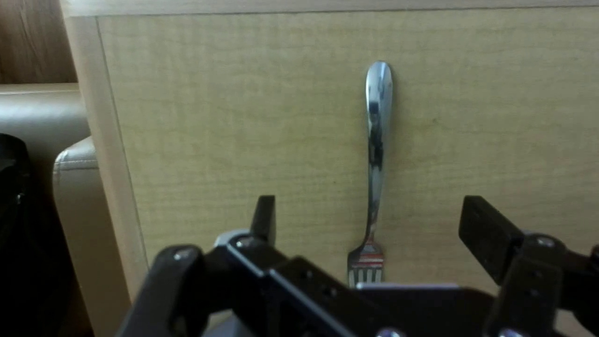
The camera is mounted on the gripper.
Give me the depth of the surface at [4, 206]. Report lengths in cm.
Roughly 54.0 cm.
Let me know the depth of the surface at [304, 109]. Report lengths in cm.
The depth is 19.8 cm.
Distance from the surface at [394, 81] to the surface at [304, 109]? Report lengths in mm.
Roughly 53 mm in a straight line.
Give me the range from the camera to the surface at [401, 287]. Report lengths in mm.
About 96 mm from the camera.
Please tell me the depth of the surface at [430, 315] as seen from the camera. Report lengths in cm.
The camera is 8.5 cm from the surface at [430, 315].
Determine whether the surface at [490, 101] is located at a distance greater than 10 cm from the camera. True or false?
true
